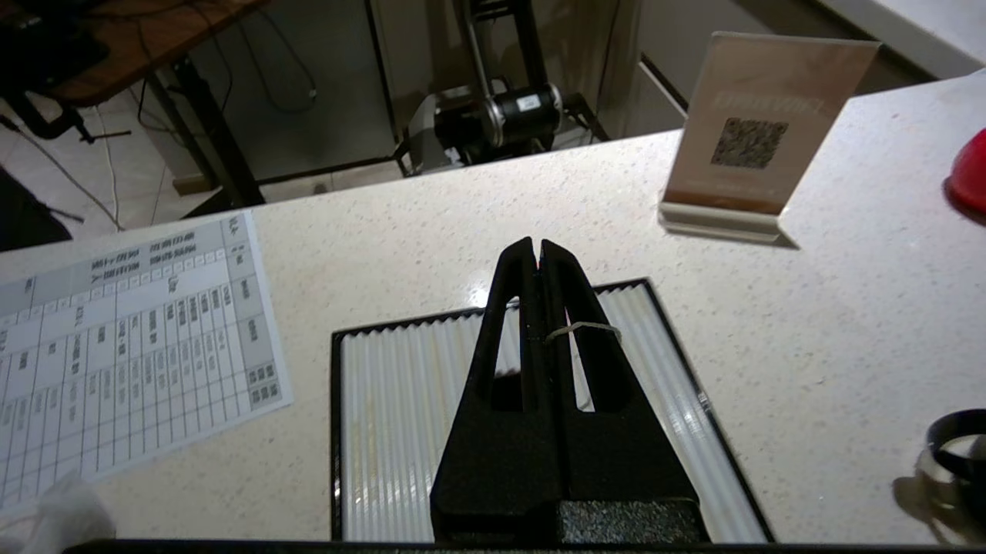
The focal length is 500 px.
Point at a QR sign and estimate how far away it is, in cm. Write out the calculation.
Position in the image: (751, 135)
Opposite edges: (718, 140), (777, 146)
Size in pixels = √((777 − 718)² + (146 − 140)²) = 59 px
Real size ≈ 4.3 cm
Distance from the camera = focal length × real size ÷ size in pixels = 500 × 4.3 ÷ 59 = 36.4 cm
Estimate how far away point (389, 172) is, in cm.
178.0
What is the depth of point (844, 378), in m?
0.34
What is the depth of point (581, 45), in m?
1.71
